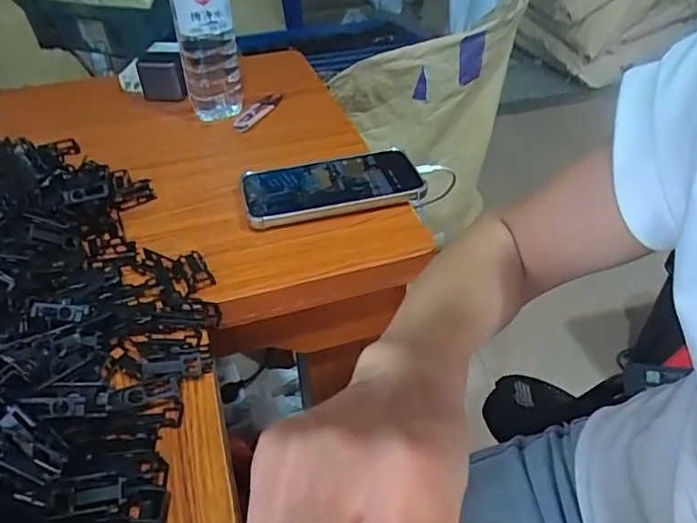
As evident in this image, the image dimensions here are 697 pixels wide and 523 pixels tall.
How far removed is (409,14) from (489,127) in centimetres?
189.9

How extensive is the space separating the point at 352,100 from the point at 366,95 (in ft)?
0.089

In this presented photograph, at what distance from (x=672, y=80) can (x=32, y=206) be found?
1.478ft

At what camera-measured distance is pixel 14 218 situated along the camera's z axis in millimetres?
433

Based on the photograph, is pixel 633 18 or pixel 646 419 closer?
pixel 646 419

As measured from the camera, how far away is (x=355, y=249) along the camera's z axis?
45.7 centimetres

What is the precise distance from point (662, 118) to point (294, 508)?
0.248m

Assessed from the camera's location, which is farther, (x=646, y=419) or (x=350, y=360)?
(x=350, y=360)

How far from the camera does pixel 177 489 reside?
0.991 feet

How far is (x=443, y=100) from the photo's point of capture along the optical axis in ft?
3.124

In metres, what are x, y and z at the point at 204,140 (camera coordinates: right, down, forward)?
(-0.161, -0.135, 0.603)

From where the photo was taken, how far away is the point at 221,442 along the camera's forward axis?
0.323 m

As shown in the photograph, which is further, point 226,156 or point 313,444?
point 226,156

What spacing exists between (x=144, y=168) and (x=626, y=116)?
453 mm

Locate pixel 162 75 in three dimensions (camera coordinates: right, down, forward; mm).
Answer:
(-230, -229, 664)

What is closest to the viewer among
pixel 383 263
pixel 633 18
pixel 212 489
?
pixel 212 489

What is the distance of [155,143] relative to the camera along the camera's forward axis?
24.11 inches

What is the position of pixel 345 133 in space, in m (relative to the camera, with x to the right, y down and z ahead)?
(-0.003, -0.142, 0.601)

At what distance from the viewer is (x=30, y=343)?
0.338m

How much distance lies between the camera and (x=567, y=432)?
0.428 metres

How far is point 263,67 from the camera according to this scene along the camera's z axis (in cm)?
71.6

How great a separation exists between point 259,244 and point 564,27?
1945mm

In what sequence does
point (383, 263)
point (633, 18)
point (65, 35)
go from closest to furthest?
point (383, 263) < point (65, 35) < point (633, 18)
